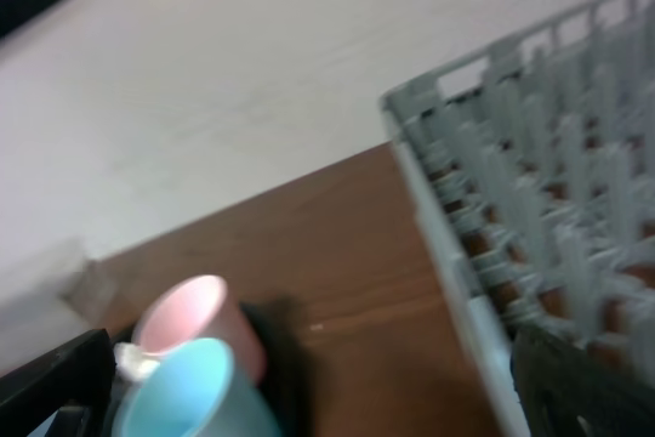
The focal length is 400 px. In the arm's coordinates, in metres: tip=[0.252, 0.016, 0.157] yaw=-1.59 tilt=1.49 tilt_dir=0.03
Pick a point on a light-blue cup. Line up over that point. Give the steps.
Light-blue cup: pixel (198, 398)
Spot straight below the gripper: below the image
Gap right in the image ≈ -0.150 m
Gap up in the image ≈ 0.111 m
Image right, in the arm's axes = (cos(yaw), sin(yaw)) = (cos(-1.59), sin(-1.59)) = (-0.019, -1.000)
Image up, in the arm's axes = (-sin(yaw), cos(yaw)) = (1.000, -0.019)
Move = gap right × image right + gap up × image up = -0.150 × (-0.019, -1.000) + 0.111 × (1.000, -0.019) = (0.114, 0.148) m
New position = tip + move = (0.252, 0.016) + (0.114, 0.148) = (0.366, 0.164) m
Length of the move = √(0.114² + 0.148²) = 0.187 m
Already lined up (within 0.02 m)? 0.187 ≥ 0.02, so no
